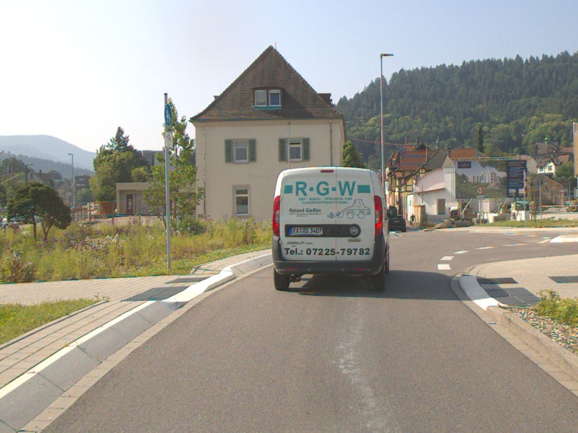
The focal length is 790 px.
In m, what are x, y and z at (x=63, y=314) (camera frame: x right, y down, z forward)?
(-2.43, 1.01, 8.85)

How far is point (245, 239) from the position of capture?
27.4m

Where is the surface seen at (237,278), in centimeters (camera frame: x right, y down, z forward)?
(-91, 106, 1438)

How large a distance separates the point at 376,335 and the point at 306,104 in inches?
2174

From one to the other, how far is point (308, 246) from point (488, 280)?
330cm

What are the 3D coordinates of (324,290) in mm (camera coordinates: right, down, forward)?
(542, 1090, 12257)

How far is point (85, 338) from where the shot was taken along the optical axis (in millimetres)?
7619

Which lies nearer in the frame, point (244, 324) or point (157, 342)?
point (157, 342)

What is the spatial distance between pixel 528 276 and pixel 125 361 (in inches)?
322

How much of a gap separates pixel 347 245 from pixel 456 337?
3585mm

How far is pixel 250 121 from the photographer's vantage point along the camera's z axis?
62281 mm

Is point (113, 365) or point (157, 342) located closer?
point (113, 365)

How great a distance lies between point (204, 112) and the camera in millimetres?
63054

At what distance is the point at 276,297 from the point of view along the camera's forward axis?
11.5 metres

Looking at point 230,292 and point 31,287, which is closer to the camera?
point 230,292

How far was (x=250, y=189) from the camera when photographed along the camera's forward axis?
62562 millimetres

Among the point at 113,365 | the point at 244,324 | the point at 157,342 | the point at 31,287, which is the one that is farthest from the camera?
the point at 31,287

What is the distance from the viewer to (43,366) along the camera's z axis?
6.49 meters

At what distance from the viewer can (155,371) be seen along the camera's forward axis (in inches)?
271

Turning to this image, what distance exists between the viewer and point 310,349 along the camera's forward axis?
7658 mm

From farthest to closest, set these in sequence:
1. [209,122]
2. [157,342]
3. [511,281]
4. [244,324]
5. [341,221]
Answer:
1. [209,122]
2. [511,281]
3. [341,221]
4. [244,324]
5. [157,342]

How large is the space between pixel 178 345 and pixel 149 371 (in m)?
1.14

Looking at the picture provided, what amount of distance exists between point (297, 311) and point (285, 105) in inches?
2105
